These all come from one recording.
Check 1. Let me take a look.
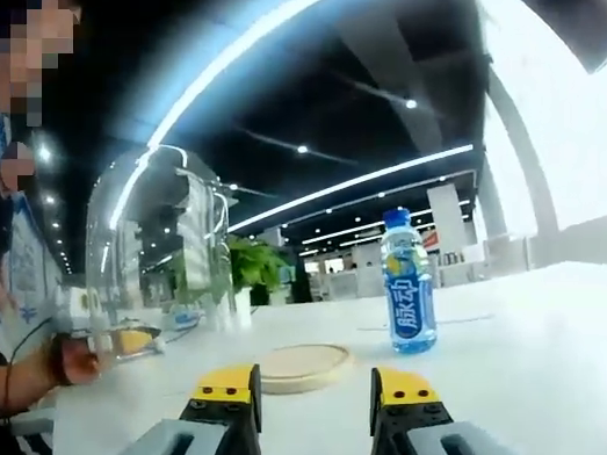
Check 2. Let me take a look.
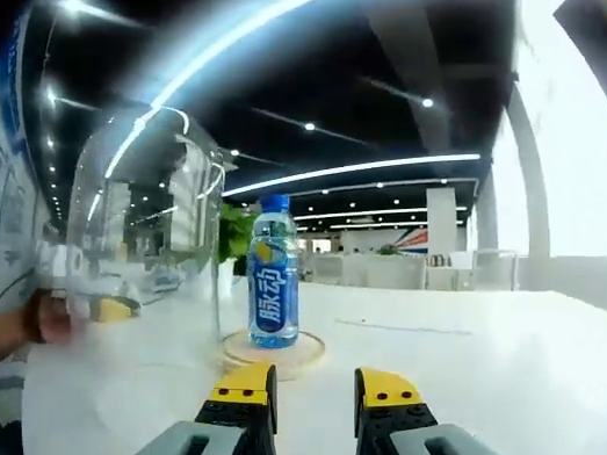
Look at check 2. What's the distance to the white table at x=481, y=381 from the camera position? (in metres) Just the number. 0.2
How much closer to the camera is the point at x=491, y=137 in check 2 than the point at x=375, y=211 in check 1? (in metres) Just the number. 2.1
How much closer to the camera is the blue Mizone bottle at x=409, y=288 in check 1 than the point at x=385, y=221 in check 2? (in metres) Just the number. 4.8
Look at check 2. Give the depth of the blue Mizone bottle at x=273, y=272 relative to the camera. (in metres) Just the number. 0.3
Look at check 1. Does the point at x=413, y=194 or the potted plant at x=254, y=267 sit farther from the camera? point at x=413, y=194
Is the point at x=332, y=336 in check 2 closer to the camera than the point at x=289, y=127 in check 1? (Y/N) Y
